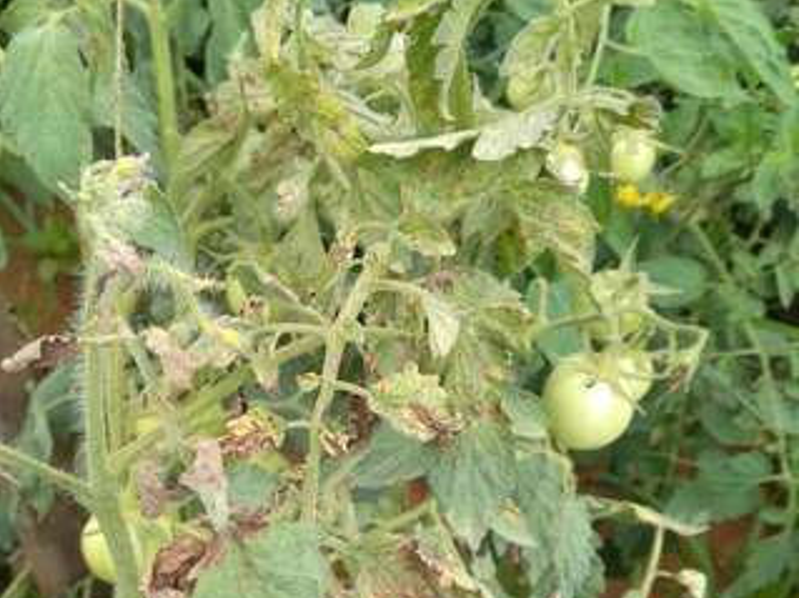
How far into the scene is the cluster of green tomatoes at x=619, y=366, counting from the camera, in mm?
986
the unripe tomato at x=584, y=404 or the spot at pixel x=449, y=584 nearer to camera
spot at pixel x=449, y=584
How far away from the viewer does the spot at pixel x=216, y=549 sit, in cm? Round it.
78
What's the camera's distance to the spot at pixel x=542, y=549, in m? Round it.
0.96
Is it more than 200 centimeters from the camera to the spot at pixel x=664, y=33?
no
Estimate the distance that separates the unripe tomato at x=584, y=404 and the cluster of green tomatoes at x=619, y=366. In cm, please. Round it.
3
